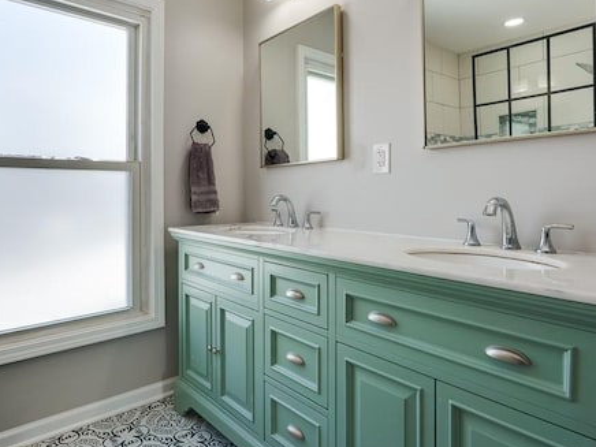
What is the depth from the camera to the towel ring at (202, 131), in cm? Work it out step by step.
Edge pixels: (197, 120), (214, 145)
Real span across the line of sight ~ 17.1 cm
Span in the image = sqrt((214 - 197)**2 + (145 - 120)**2) = 30 px
Focal length ~ 390 px
Depth = focal length * real span / span in the image = 390 * 17.1 / 30 = 222.3 cm
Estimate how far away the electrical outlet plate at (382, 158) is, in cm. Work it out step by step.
Edge pixels: (381, 143), (381, 174)
Real span across the line of sight ~ 12.8 cm
Span in the image = 174 - 143 = 31 px
Depth = focal length * real span / span in the image = 390 * 12.8 / 31 = 161.0 cm
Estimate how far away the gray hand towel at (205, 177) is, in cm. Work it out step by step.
Edge pixels: (199, 142), (205, 213)
Real span across the line of sight ~ 39.4 cm
Span in the image = sqrt((205 - 199)**2 + (213 - 142)**2) = 71 px
Depth = focal length * real span / span in the image = 390 * 39.4 / 71 = 216.4 cm
